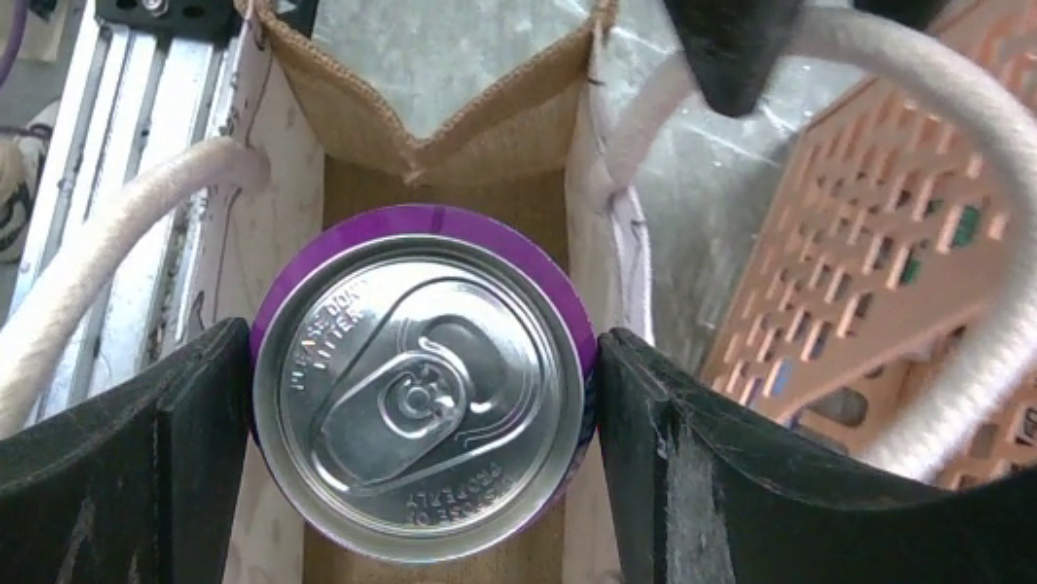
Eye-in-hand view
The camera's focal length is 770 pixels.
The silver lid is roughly 0.054 m across.
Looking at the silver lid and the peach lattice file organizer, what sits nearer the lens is the silver lid.
